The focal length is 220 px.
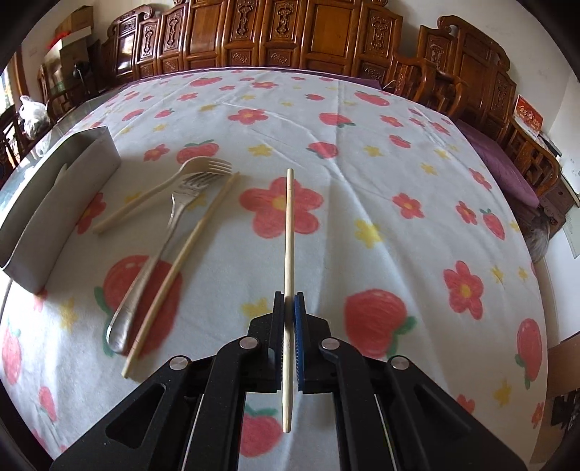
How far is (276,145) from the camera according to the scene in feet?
0.775

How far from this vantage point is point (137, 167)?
0.208 metres

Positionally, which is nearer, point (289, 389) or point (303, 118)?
point (289, 389)

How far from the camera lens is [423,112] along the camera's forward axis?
40.5 cm

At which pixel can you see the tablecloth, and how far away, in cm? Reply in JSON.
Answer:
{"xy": [363, 181], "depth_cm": 21.0}

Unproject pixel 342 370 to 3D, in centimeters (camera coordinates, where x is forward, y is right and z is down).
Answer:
(6.3, 1.7, 4.4)

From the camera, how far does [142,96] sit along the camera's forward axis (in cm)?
38.0

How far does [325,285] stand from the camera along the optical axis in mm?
144

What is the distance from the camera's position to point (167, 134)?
0.820ft

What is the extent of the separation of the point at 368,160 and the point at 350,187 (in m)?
0.062

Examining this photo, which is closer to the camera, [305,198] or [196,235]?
[196,235]

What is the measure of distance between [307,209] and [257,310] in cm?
9.1

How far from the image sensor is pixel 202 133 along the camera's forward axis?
0.249 m

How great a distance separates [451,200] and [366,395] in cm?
25.1

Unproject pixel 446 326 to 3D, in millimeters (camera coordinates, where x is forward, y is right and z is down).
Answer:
(128, 118, 67)

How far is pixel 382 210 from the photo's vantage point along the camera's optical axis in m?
0.189

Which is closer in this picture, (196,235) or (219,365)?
(219,365)

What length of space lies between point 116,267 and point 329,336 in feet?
0.535
